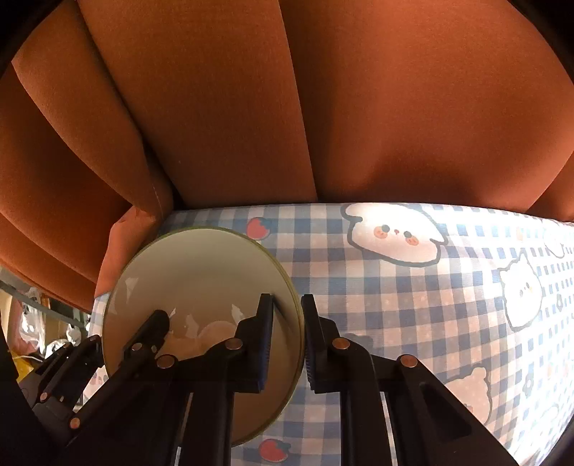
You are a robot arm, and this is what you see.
Who's closer to the camera, the spot at [167, 180] or the spot at [270, 293]? The spot at [270, 293]
The spot at [453, 249] vs the spot at [310, 108], which is nearer the lens? The spot at [310, 108]
Is the spot at [387, 259] more remote from the camera than the spot at [176, 128]? Write 1 for yes and 0 for no. 1
